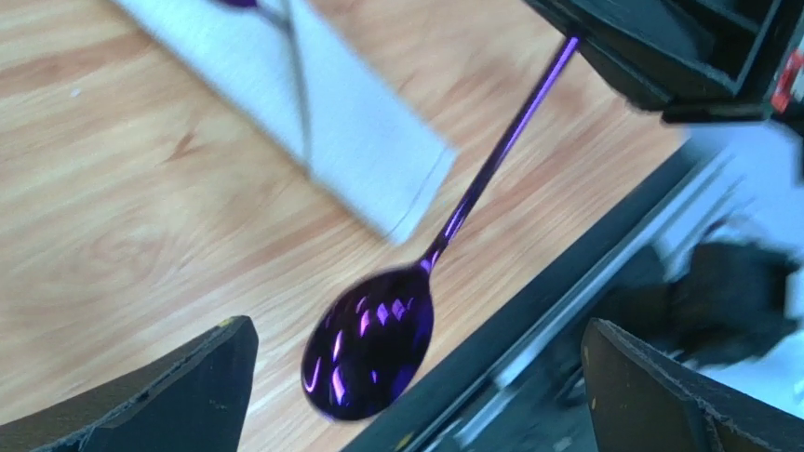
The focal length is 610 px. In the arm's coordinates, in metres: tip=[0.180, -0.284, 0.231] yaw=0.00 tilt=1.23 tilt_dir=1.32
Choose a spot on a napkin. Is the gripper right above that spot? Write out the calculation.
Napkin: at (283, 68)
Spot straight below the gripper: (185, 382)
Gap right in the picture ~ 0.030 m
Gap up in the picture ~ 0.192 m
Picture right, in the arm's axes = (cos(yaw), sin(yaw)) = (cos(0.00), sin(0.00)) = (1.000, 0.000)
Picture up, in the arm's axes = (-sin(yaw), cos(yaw)) = (0.000, 1.000)
Move = gap right * picture right + gap up * picture up = 0.030 * (1.000, 0.000) + 0.192 * (0.000, 1.000) = (0.030, 0.192) m
Target = tip + move = (0.180, -0.284) + (0.030, 0.192) = (0.210, -0.092) m
Length of the move = sqrt(0.030**2 + 0.192**2) = 0.194 m
Lined up (within 0.02 m)? 0.194 >= 0.02, so no
